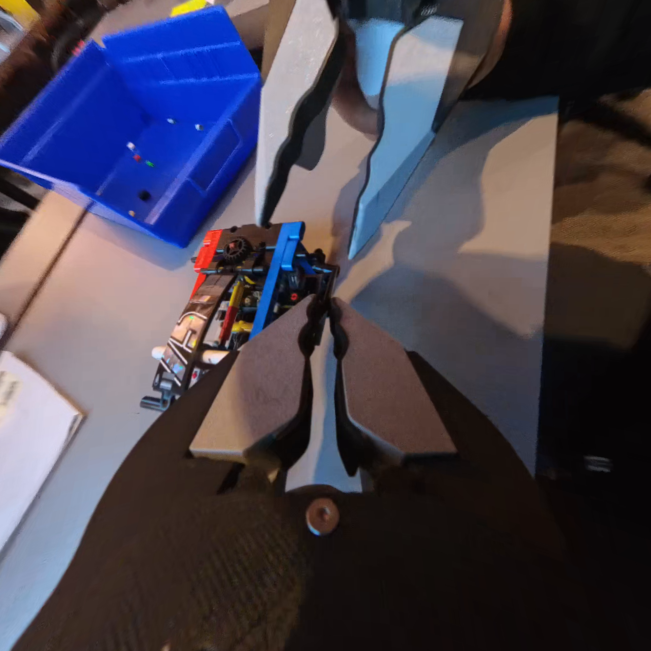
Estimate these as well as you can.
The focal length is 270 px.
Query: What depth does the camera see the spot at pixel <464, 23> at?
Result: It's 110 millimetres away.
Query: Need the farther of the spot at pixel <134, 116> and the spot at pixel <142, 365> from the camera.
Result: The spot at pixel <134, 116>, it's more distant.
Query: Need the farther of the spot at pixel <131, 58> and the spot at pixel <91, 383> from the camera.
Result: The spot at pixel <131, 58> is deeper.
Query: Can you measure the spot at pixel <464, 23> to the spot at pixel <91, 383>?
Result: They're about 386 millimetres apart.
